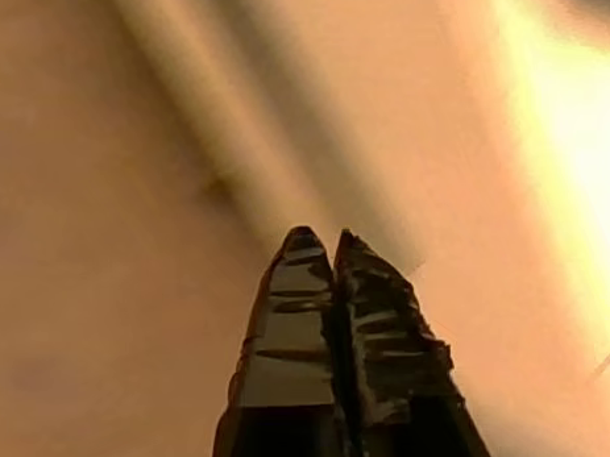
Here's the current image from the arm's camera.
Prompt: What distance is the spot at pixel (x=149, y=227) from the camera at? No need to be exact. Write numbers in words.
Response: seven hundred seventeen millimetres

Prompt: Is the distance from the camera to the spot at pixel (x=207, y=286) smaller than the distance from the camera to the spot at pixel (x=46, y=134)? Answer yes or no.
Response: no

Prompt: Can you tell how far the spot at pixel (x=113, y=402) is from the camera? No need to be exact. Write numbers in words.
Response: seven hundred twenty-two millimetres

